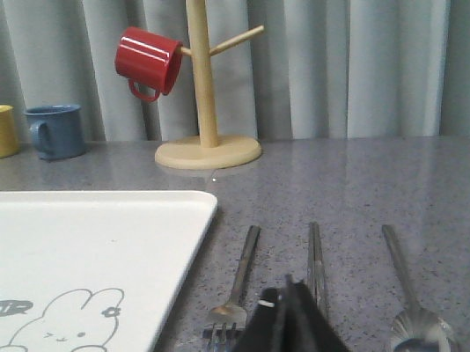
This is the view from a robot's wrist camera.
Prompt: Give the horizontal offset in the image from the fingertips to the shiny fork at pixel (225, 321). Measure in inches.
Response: Best guess: 1.4 in to the left.

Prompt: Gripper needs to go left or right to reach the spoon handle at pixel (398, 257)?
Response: My answer: right.

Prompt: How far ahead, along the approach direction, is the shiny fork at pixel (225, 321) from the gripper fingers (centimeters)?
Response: Something like 12.2 cm.

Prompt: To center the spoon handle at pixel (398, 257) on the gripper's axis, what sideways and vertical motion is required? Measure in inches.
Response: It's 3.4 in to the right and 3.4 in down in the gripper's frame.

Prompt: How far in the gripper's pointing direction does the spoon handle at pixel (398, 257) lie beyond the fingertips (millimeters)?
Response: About 197 mm, forward only.

